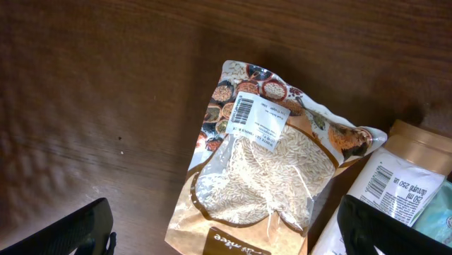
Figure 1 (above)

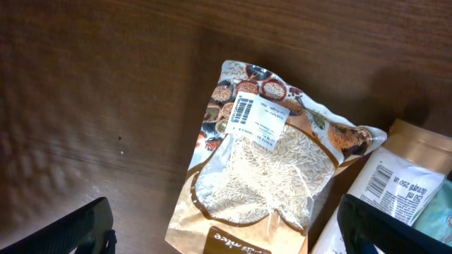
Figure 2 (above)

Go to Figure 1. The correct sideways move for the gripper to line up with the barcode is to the right.
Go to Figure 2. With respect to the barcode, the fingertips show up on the left side of the frame.
